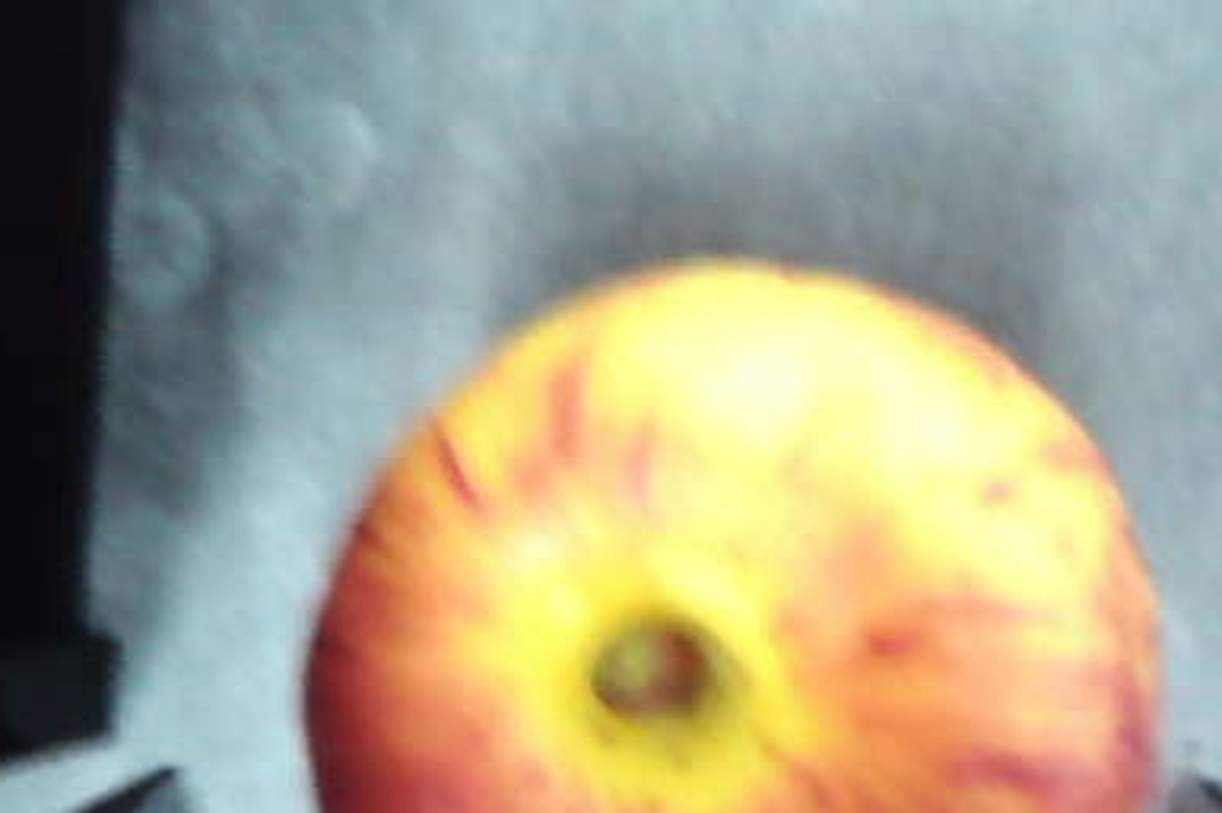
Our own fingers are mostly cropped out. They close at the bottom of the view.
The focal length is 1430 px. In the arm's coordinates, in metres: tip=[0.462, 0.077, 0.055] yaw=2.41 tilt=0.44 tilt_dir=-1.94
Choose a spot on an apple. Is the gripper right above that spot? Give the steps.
Apple: at (731, 684)
Going straight down, the gripper lands at: (690, 805)
Offset right in the picture ≈ 0.007 m
Offset up in the picture ≈ 0.013 m
Picture right, in the arm's axes = (cos(yaw), sin(yaw)) = (cos(2.41), sin(2.41)) = (-0.744, 0.668)
Picture up, in the arm's axes = (-sin(yaw), cos(yaw)) = (-0.668, -0.744)
Move = offset right × picture right + offset up × picture up = 0.007 × (-0.744, 0.668) + 0.013 × (-0.668, -0.744) = (-0.014, -0.005) m
Target = tip + move = (0.462, 0.077) + (-0.014, -0.005) = (0.448, 0.072) m
Length of the move = √((-0.014)² + (-0.005)²) = 0.015 m
Lined up (within 0.02 m)? 0.015 < 0.02, so yes
